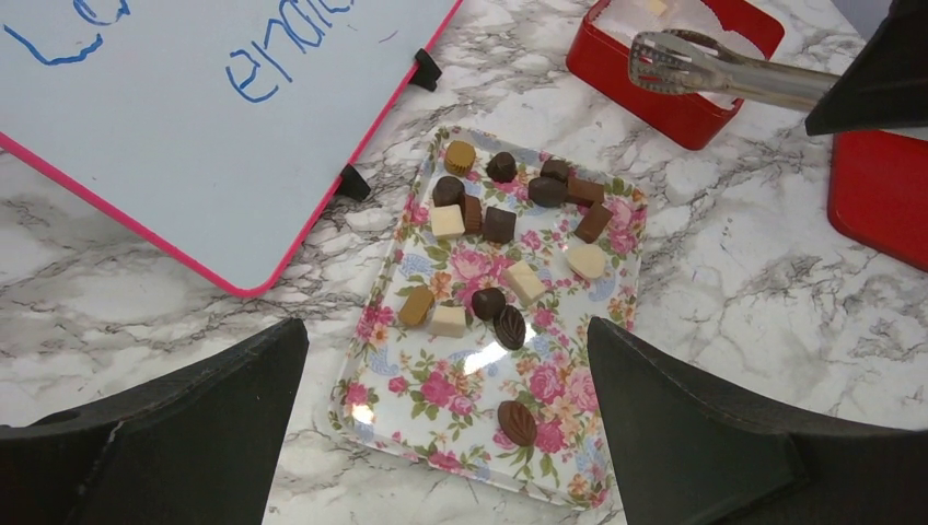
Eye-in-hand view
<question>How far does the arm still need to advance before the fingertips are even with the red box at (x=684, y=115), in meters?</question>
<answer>0.347m.</answer>
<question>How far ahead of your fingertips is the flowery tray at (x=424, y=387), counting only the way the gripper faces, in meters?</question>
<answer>0.082m.</answer>
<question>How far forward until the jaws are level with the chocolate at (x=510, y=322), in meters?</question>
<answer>0.129m.</answer>
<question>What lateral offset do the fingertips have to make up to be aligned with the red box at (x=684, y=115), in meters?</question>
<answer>0.231m to the right.</answer>
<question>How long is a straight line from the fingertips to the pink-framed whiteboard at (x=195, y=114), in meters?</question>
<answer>0.262m.</answer>
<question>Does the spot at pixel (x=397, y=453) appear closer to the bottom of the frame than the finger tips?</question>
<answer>Yes.</answer>
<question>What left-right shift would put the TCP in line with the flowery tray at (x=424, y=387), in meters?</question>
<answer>0.026m to the left.</answer>
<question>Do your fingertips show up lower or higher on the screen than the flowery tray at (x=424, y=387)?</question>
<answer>Higher.</answer>
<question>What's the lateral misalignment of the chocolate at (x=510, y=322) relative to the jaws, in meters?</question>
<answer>0.042m to the right.</answer>
